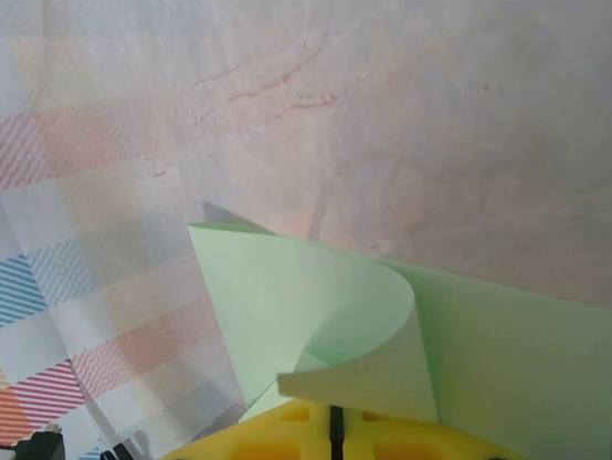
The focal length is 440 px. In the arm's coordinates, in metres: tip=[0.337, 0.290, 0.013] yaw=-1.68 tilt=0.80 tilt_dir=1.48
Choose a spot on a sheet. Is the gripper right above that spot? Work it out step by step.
Sheet: at (513, 349)
Going straight down, the gripper lands at: (346, 407)
Error right in the picture ≈ 0.031 m
Error up in the picture ≈ 0.036 m
Picture right, in the arm's axes = (cos(yaw), sin(yaw)) = (cos(-1.68), sin(-1.68)) = (-0.109, -0.994)
Picture up, in the arm's axes = (-sin(yaw), cos(yaw)) = (0.994, -0.109)
Move = error right · picture right + error up · picture up = 0.031 · (-0.109, -0.994) + 0.036 · (0.994, -0.109) = (0.032, -0.035) m
Target = tip + move = (0.337, 0.290) + (0.032, -0.035) = (0.369, 0.255) m
Distance to move = √(0.032² + (-0.035)²) = 0.047 m
Lined up (within 0.02 m)? 0.047 ≥ 0.02, so no
